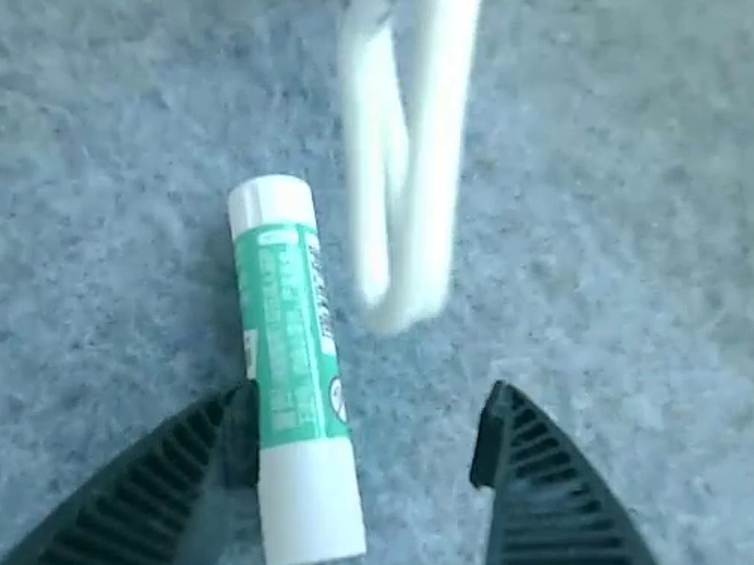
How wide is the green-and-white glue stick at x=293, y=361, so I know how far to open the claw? Somewhere near 2cm.
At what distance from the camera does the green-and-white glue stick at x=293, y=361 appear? The depth is 14cm.
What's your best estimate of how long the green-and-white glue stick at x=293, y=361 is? About 8cm, I think.
